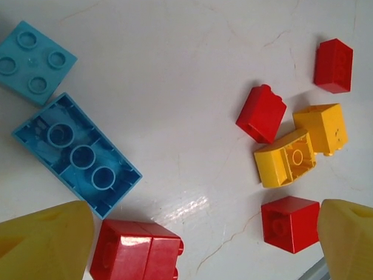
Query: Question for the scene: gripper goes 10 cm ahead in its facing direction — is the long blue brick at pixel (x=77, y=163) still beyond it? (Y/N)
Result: N.
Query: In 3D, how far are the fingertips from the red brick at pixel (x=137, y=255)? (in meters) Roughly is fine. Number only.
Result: 0.08
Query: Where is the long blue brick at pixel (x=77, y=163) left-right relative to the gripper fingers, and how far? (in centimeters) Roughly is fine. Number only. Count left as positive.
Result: 7
